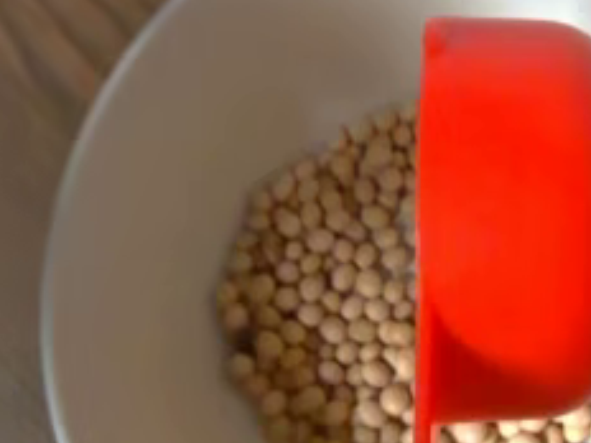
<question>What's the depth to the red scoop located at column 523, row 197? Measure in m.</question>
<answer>0.092 m.</answer>
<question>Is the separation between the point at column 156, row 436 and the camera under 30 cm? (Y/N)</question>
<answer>Y</answer>
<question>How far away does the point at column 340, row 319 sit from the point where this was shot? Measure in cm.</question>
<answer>It's 20.8 cm away.</answer>
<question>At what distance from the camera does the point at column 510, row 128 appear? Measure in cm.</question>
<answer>Approximately 9.5 cm.</answer>
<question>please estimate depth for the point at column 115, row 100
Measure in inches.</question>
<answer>7.1 in from the camera.</answer>
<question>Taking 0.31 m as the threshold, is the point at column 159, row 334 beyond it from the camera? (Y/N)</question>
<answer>N</answer>
